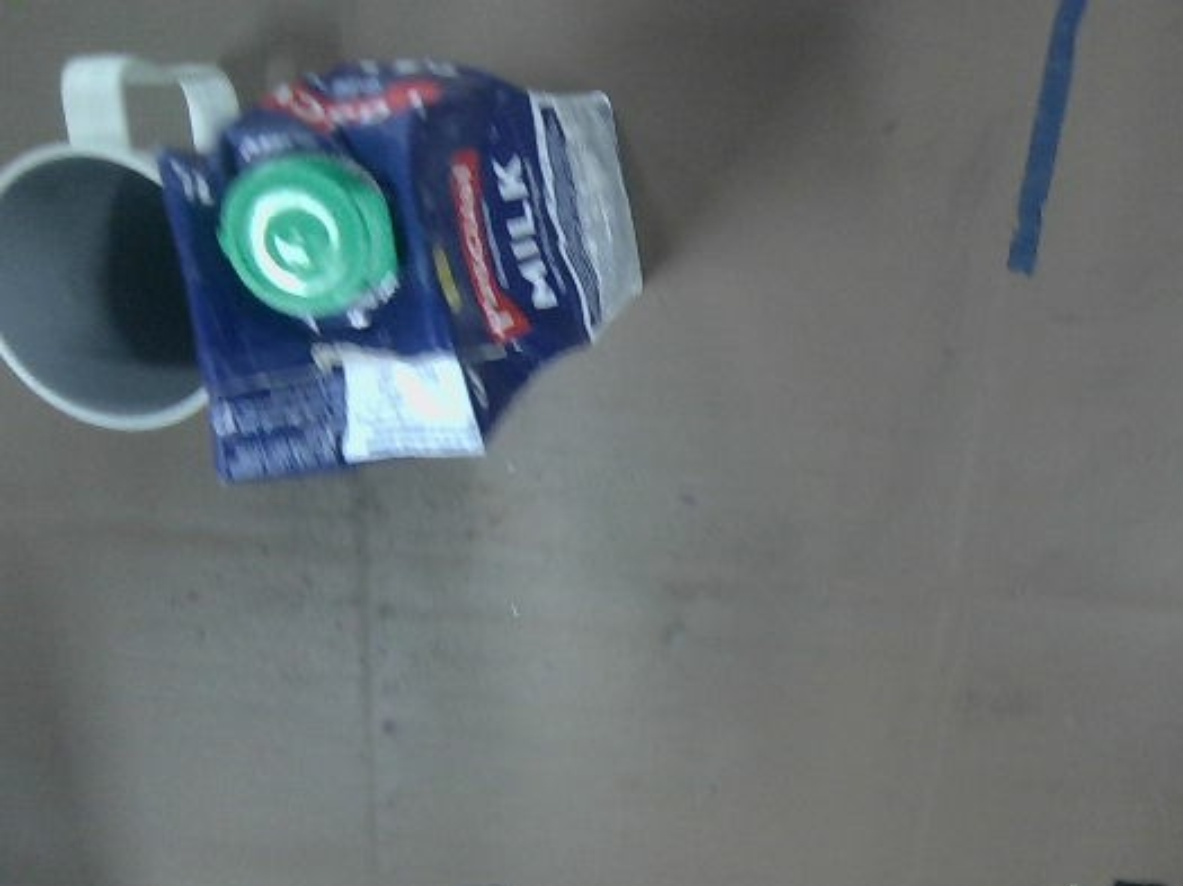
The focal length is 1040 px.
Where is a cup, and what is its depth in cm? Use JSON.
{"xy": [98, 339], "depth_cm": 35.2}
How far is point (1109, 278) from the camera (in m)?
0.393
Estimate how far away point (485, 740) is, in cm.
47.4
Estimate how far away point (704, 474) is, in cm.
42.5
